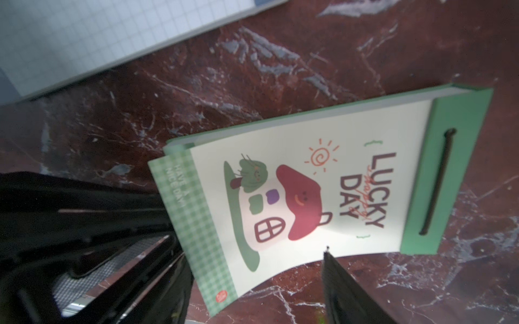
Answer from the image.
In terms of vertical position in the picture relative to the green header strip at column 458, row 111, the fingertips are further down.
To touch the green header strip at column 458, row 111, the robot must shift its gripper 8 cm to the right, 7 cm up and 1 cm forward.
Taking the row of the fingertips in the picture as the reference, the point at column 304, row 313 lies below it.
